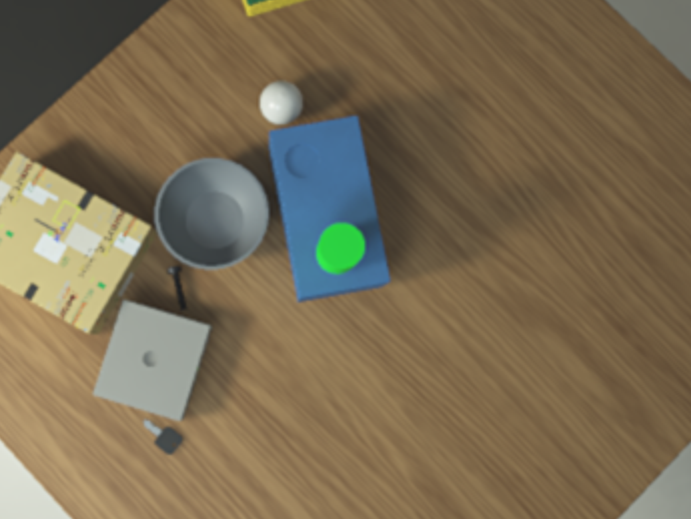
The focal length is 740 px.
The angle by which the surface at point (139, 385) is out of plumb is 90°.
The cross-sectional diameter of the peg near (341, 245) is 1.6 inches.
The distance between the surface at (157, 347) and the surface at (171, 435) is 3.6 inches.
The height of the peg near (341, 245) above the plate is 1.8 inches.
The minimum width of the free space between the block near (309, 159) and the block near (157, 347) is 3.5 inches.
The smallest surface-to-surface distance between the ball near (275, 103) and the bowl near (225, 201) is 2.4 inches.
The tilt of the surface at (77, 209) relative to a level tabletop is 0°.
